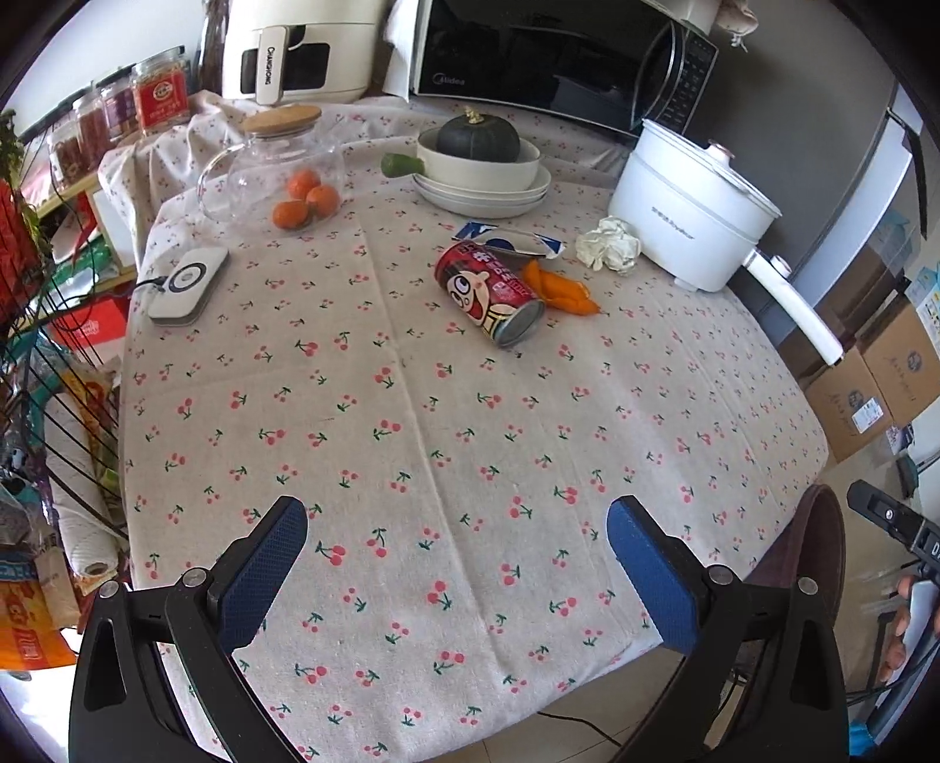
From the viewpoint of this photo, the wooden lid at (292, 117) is 247 millimetres away.
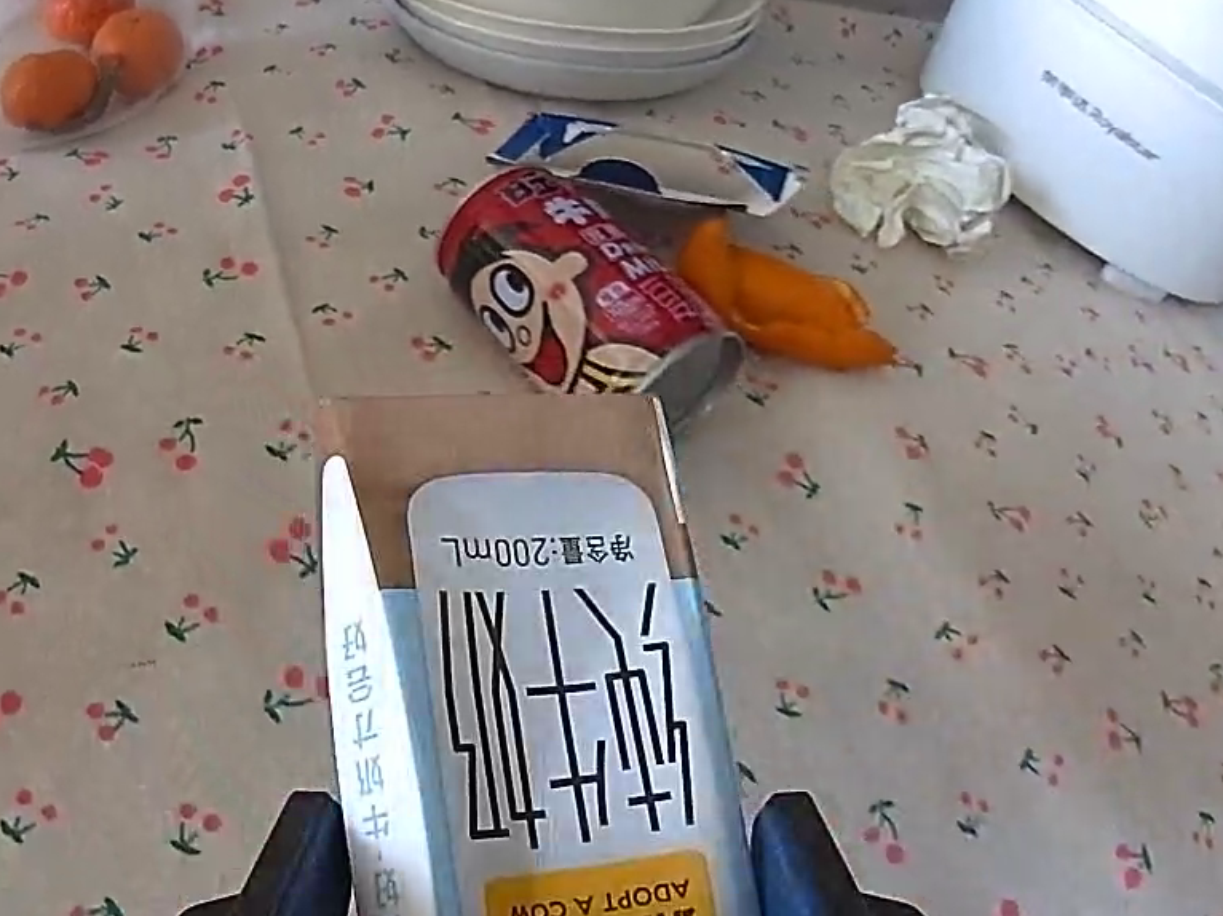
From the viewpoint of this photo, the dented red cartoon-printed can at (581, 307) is 259 millimetres away.
